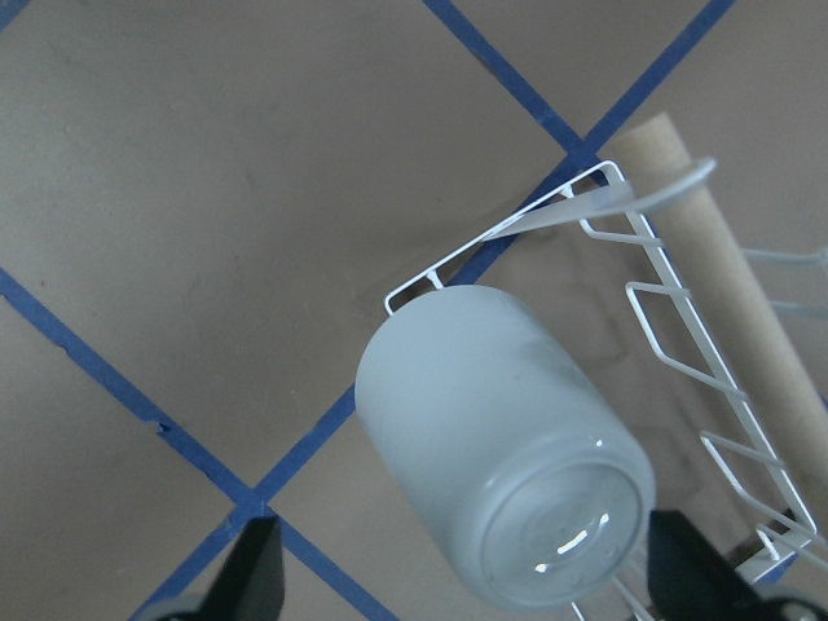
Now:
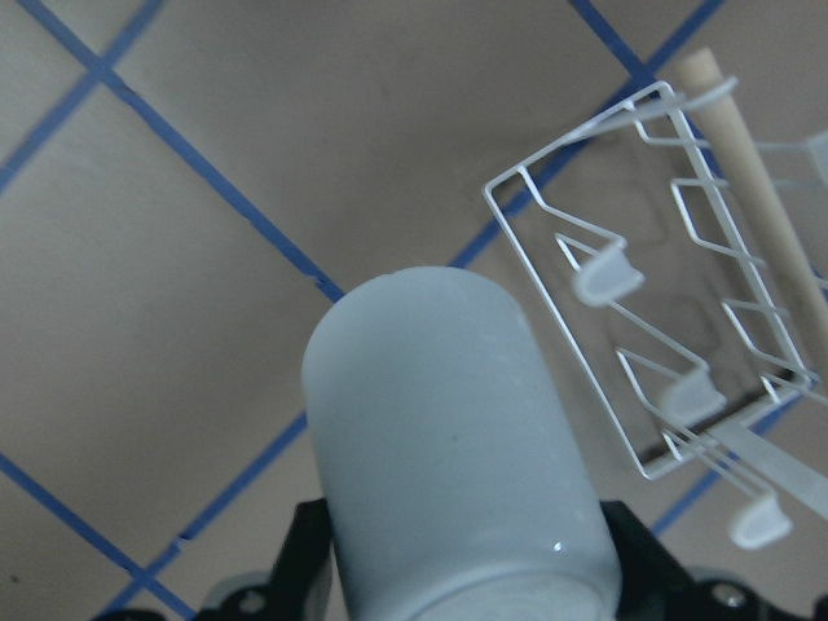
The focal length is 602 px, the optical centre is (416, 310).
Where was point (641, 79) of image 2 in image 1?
[580, 158]
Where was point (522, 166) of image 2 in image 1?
[431, 270]
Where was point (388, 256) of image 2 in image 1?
[259, 391]
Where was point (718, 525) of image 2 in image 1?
out of view
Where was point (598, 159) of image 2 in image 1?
[531, 258]
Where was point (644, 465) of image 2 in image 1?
out of view
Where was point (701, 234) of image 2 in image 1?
[669, 352]
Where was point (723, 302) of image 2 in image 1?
[703, 435]
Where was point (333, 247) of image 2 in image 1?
[182, 382]
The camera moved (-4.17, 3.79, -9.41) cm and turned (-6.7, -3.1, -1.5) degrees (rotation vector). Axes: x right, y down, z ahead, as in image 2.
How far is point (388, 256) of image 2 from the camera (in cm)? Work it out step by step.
Same point in image 1: (259, 391)
Lens distortion: small
Without the rotation = (259, 391) rotated by (6.7, 3.1, 1.5) degrees = (293, 316)
Shift in x = 293 − 388 = -95 px
Pixels from centre = 293 − 416 = -123 px
Depth = (focal length × move right − pixels from centre × move ahead) / shift = (602 × (-4.17) − (-123) × (-9.41)) / (-95) = (-2510.34 − 1157.43) / (-95) = -3667.77 / (-95) = 38.6 cm
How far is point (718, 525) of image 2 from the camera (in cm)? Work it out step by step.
Same point in image 1: out of view, so can't triangulate
Depth by eye ≈ 43.3 cm
